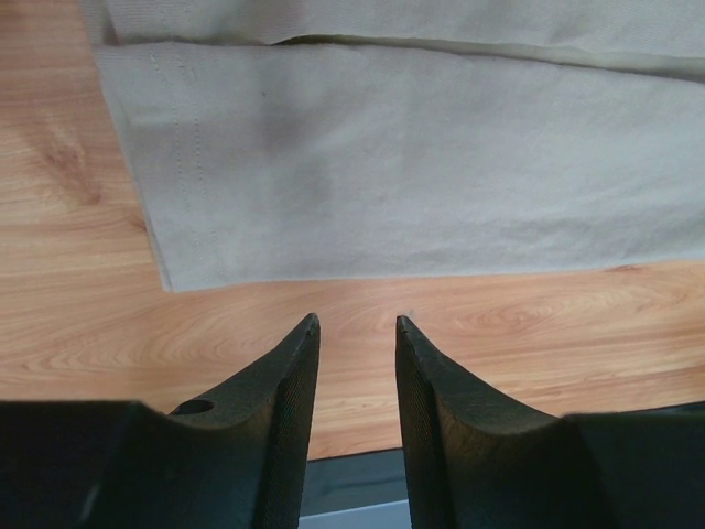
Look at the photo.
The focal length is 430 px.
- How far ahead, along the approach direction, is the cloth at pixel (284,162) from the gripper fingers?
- 6.0 centimetres.
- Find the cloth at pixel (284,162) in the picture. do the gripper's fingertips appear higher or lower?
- Lower.
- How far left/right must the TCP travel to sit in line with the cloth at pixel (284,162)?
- Left 2.9 centimetres.
